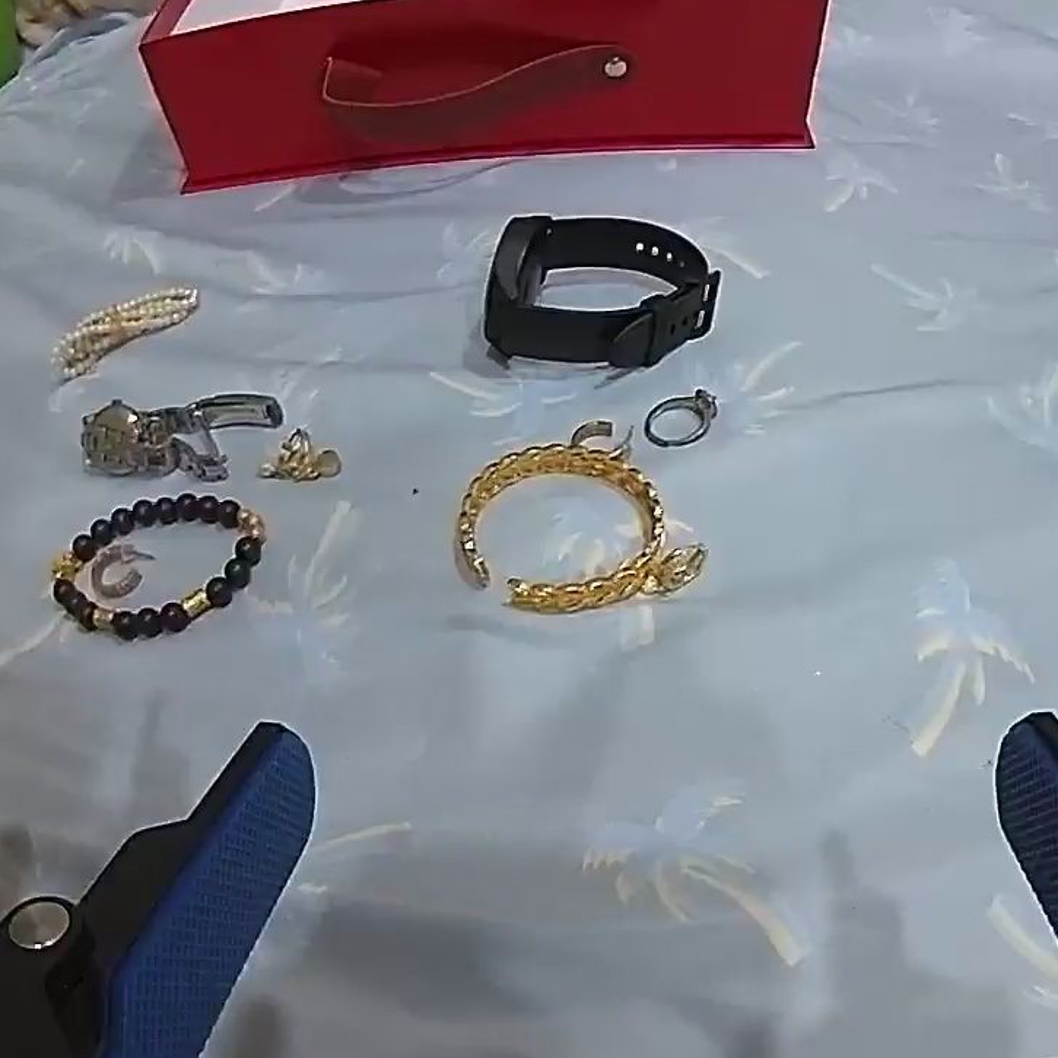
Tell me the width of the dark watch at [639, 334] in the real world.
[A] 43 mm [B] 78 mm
B
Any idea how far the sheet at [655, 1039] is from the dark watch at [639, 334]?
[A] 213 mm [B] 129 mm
A
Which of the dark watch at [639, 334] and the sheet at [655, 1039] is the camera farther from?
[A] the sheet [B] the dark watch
B
